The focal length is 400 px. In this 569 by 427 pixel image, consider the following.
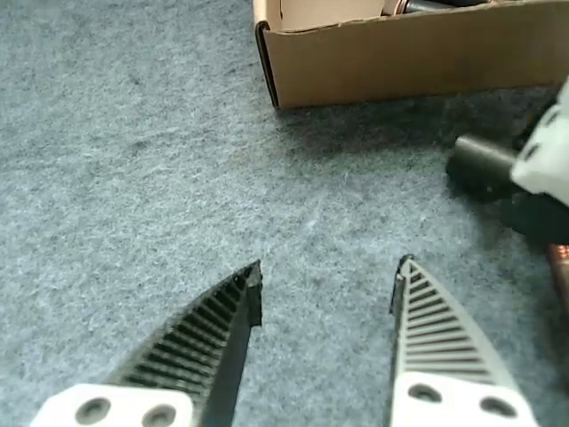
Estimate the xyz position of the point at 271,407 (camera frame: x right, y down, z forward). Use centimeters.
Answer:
(-0.4, 6.9, 14.3)

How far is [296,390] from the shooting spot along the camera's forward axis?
5.66 inches

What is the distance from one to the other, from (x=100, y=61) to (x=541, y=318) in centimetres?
22.9

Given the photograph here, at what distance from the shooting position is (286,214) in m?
0.167

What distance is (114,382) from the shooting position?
0.081 metres

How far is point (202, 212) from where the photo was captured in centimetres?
17.2

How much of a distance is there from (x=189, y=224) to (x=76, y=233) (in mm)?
51

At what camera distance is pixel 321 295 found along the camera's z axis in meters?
0.154

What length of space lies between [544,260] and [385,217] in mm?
59

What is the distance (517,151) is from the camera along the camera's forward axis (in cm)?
14.5

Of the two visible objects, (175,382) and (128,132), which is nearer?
(175,382)

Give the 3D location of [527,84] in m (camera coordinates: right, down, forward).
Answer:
(0.104, -0.055, 0.172)

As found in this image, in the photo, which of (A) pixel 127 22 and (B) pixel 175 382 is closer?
(B) pixel 175 382

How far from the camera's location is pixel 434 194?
0.532 feet

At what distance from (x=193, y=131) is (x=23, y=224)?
8.7cm

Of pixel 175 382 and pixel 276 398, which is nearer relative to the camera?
pixel 175 382

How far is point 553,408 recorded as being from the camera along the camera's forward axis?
13.2 centimetres

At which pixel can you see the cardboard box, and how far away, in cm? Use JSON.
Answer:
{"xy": [399, 63], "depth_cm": 15.7}
